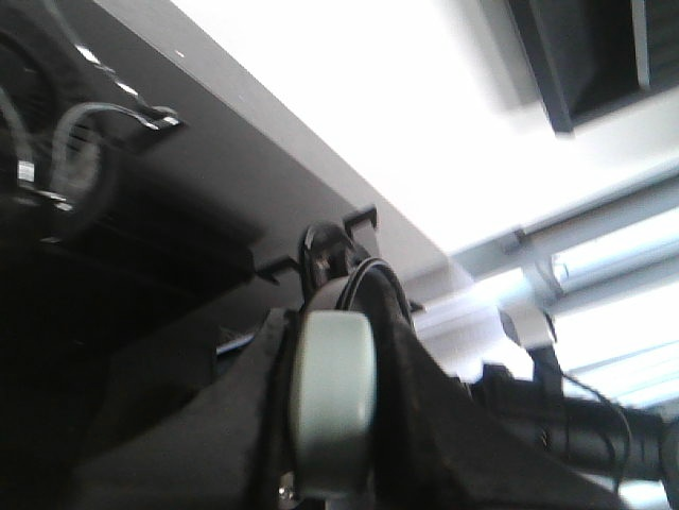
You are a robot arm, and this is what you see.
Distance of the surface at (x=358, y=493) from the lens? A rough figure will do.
9 centimeters.

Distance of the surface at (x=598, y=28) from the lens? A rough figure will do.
66 centimeters.

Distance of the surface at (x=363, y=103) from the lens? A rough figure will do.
75 centimeters.

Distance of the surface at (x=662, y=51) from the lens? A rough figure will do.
68 centimeters.

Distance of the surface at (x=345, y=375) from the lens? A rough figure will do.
10 centimeters.

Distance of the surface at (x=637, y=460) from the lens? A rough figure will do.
37 centimeters.

